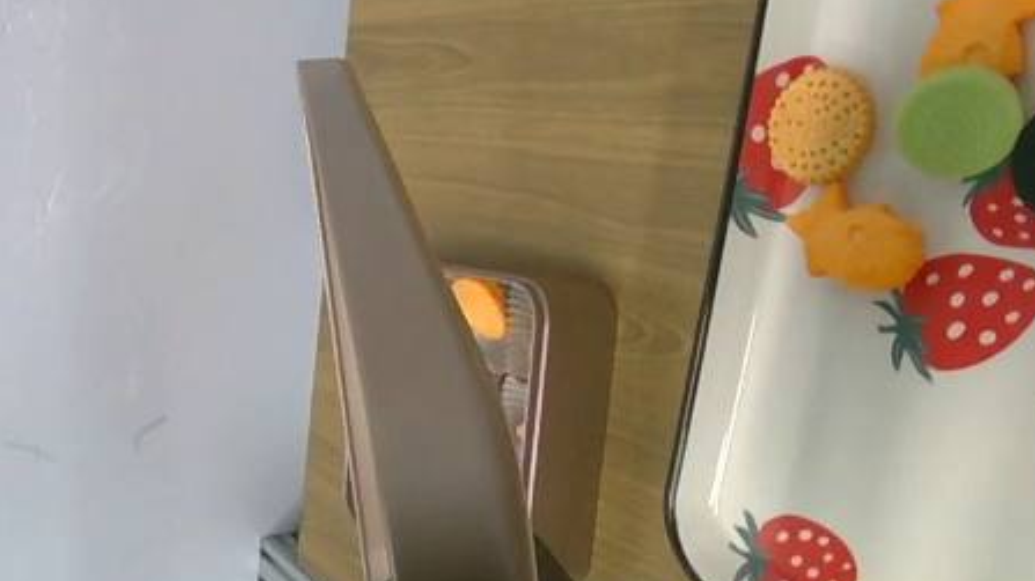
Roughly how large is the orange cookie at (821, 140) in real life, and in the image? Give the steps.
True span ≈ 4.7 cm
Endpoints: (821, 70), (821, 184)
Span in pixels = 184 − 70 = 114 px
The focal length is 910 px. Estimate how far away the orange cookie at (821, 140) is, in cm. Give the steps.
Distance = focal length × true span ÷ span in pixels = 910 × 4.7 ÷ 114 = 37.5 cm
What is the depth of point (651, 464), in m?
0.491
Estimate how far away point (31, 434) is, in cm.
71.1
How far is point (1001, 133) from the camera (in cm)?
32.5
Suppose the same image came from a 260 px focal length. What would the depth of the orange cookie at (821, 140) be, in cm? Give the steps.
Distance = focal length × true span ÷ span in pixels = 260 × 4.7 ÷ 114 = 10.7 cm
